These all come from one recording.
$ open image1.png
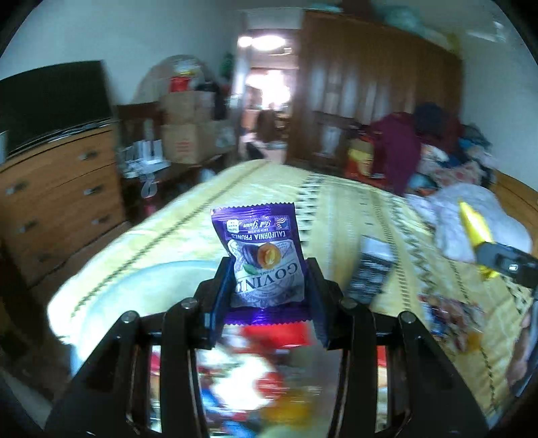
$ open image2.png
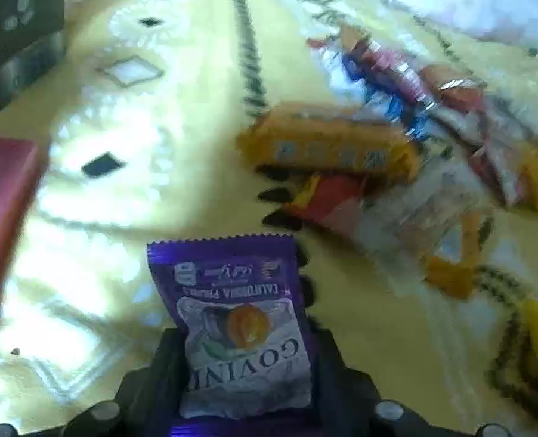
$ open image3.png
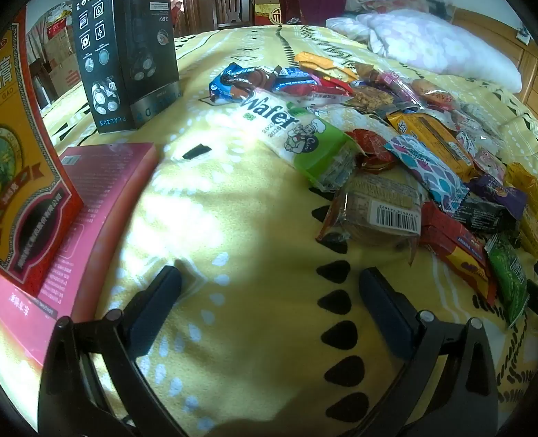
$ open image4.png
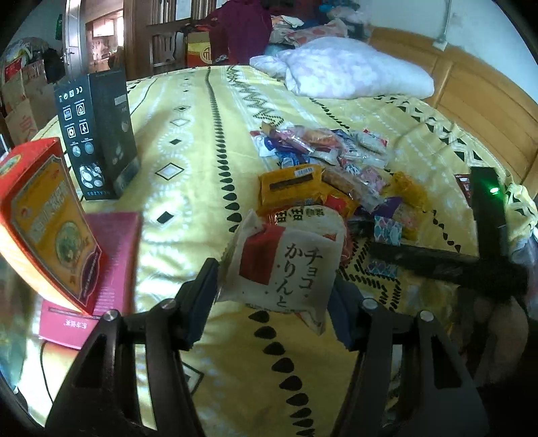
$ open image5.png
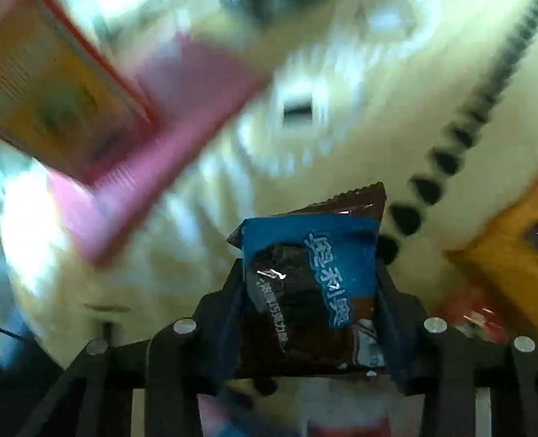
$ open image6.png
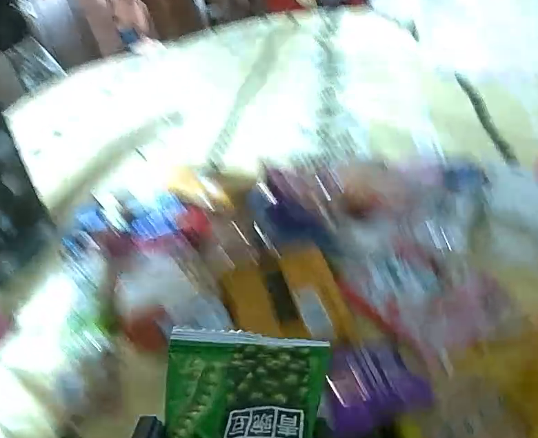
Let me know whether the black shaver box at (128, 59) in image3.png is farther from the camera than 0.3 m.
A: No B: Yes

A

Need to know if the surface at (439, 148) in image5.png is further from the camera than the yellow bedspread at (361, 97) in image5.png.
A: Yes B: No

B

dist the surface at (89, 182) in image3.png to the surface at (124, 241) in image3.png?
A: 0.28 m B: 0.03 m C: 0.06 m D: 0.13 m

C

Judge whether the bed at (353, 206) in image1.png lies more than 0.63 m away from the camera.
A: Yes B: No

A

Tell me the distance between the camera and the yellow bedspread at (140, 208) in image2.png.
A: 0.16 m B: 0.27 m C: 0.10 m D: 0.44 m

A

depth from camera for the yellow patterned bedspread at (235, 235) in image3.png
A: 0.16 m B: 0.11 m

B

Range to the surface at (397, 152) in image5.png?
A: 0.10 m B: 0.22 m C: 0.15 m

C

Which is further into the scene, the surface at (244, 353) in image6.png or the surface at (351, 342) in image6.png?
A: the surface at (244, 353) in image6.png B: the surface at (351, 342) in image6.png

B

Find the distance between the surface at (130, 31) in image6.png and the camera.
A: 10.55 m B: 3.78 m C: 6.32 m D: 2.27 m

B

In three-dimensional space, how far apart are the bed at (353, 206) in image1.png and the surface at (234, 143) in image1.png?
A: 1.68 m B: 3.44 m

A

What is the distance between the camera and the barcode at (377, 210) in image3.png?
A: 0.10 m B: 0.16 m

A

